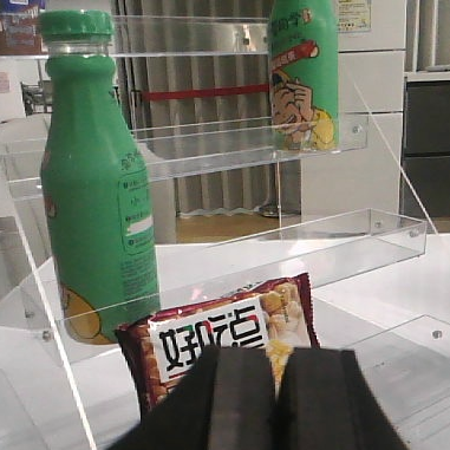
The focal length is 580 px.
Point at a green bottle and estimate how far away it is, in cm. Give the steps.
Location: (93, 171)
Opposite edges: (41, 183), (145, 167)
Apparent span = sqrt((145 - 41)**2 + (183 - 167)**2) = 105 px
True span ~ 6.3 cm
Distance = focal length * true span / apparent span = 580 * 6.3 / 105 = 34.8 cm
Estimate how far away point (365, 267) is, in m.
0.50
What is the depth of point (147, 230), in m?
0.38
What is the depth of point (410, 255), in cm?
53.6
